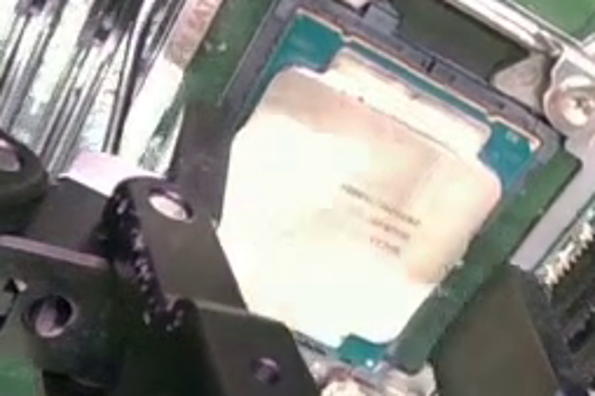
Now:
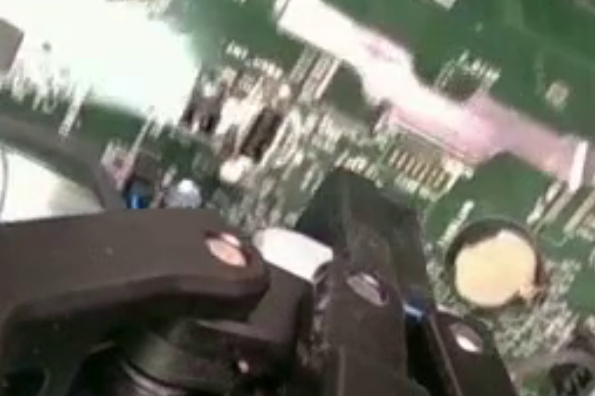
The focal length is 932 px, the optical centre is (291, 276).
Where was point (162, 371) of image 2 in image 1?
moved
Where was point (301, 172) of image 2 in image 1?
out of view
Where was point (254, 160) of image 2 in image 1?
out of view
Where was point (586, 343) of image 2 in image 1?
out of view
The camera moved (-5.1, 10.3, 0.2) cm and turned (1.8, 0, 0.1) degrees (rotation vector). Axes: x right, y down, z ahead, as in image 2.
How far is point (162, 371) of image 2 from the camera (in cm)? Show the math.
In image 1: it moved, so can't triangulate
Estimated depth ≈ 11.1 cm
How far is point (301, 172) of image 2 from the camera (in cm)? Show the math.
In image 1: out of view, so can't triangulate
Estimated depth ≈ 21.3 cm
